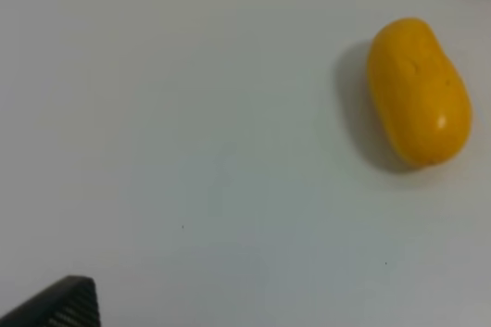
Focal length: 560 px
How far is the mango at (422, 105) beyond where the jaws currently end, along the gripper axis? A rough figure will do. ~24cm.
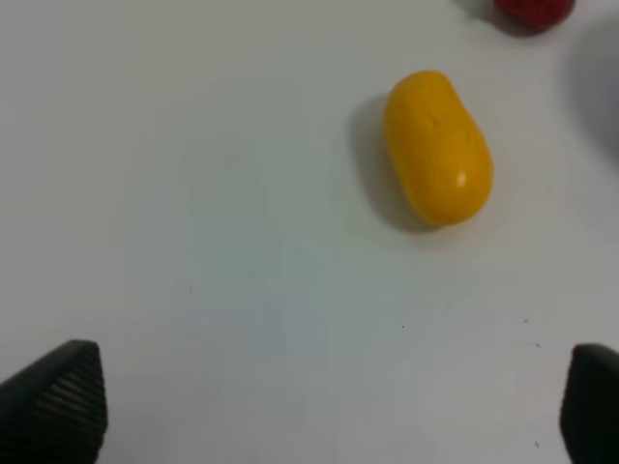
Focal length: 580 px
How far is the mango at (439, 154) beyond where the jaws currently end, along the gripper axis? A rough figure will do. ~25cm.
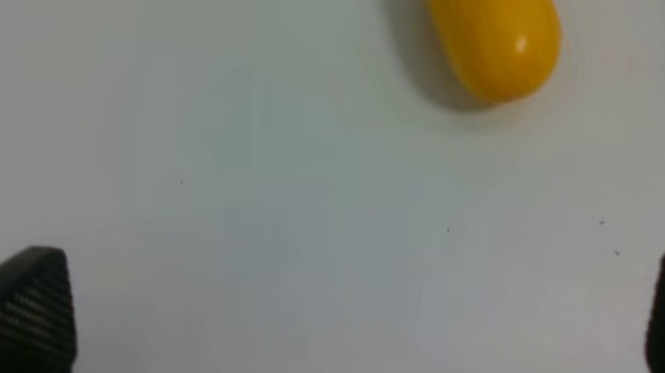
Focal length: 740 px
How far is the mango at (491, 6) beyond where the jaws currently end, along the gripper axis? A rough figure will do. ~25cm.
